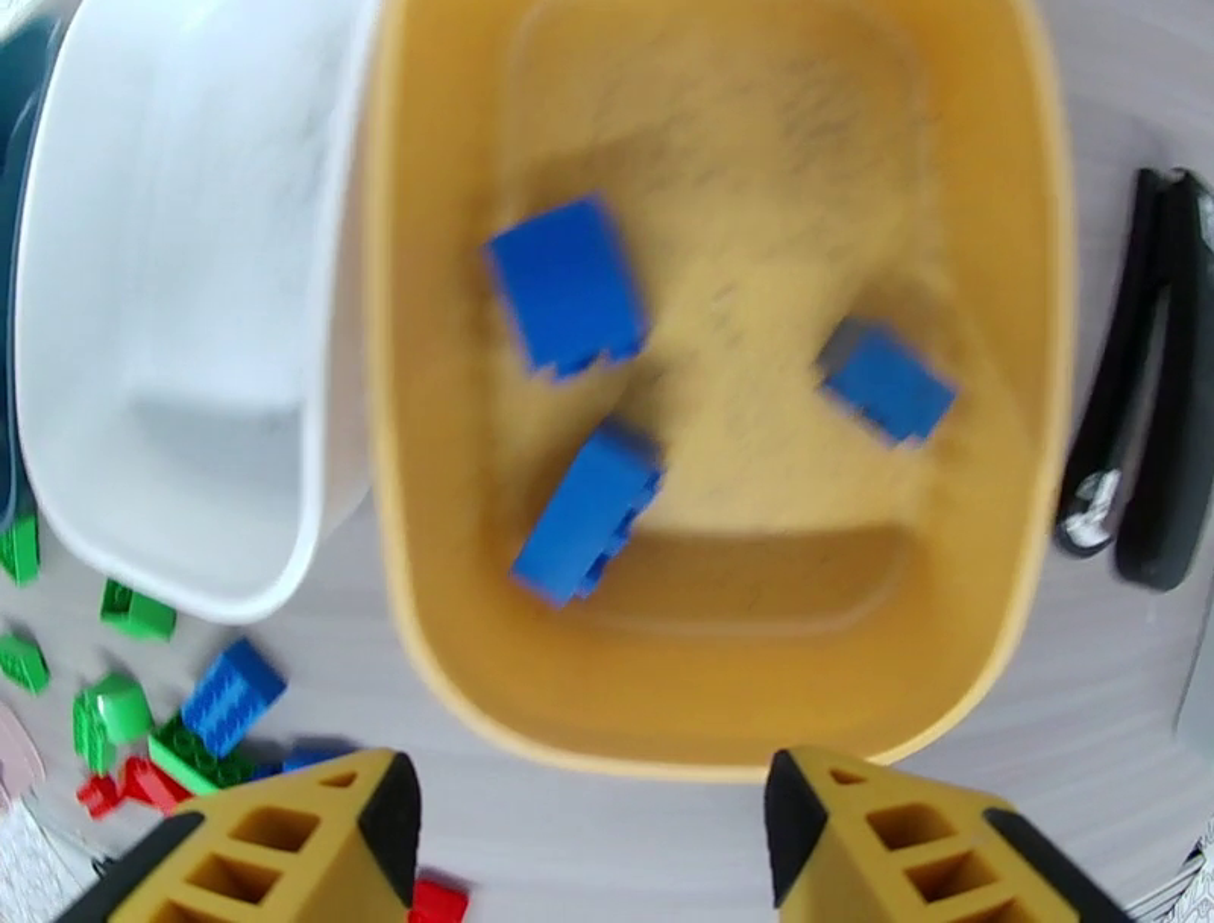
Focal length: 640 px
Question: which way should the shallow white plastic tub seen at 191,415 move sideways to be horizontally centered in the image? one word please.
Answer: right

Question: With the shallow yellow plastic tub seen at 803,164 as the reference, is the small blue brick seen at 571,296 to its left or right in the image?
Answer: left

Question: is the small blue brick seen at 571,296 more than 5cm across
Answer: no

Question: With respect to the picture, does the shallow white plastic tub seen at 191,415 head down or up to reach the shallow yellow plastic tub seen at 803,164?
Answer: up

